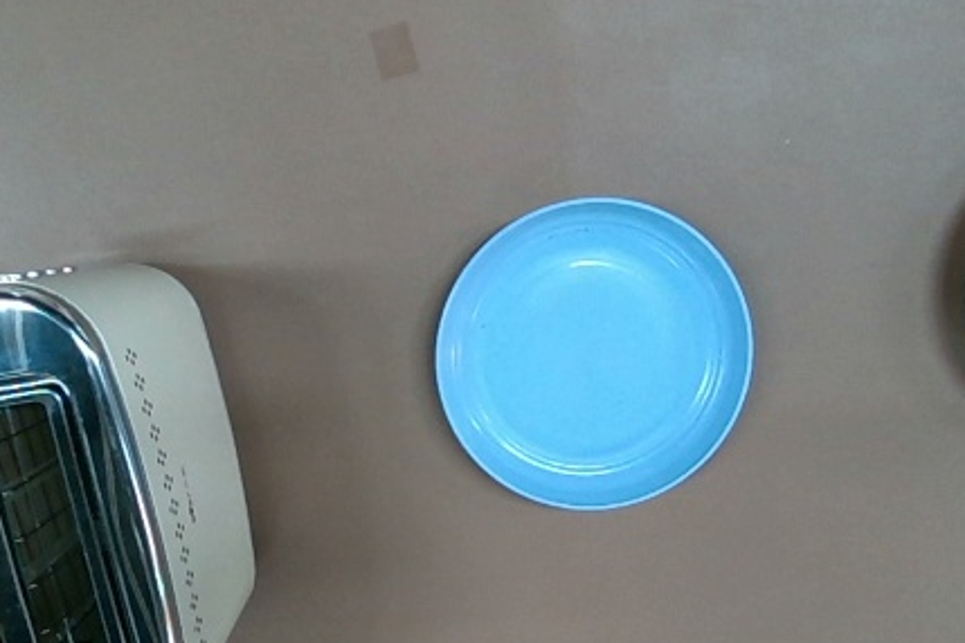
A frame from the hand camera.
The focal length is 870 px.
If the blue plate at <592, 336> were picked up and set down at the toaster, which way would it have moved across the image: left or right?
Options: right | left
left
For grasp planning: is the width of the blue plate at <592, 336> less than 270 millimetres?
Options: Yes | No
Yes
